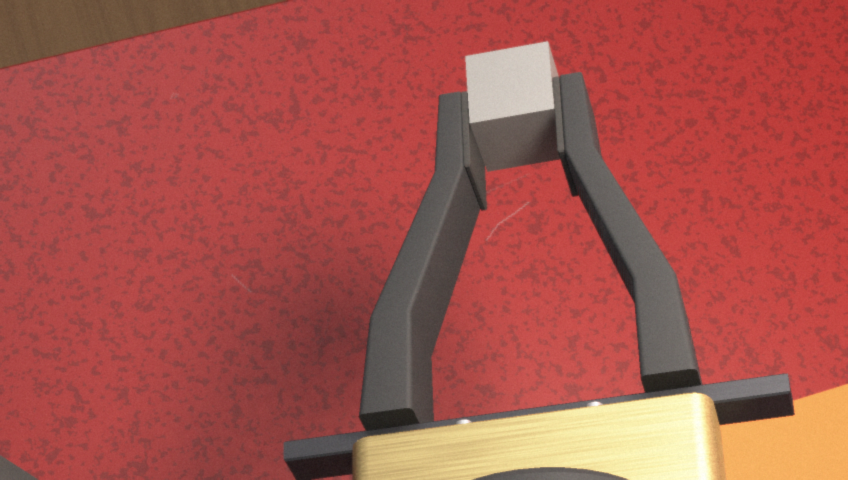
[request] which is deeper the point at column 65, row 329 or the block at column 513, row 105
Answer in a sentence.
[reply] The point at column 65, row 329 is farther.
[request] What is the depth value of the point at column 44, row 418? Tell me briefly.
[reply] About 77.1 cm.
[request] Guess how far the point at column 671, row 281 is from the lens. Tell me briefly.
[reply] Estimated at 60.1 cm.
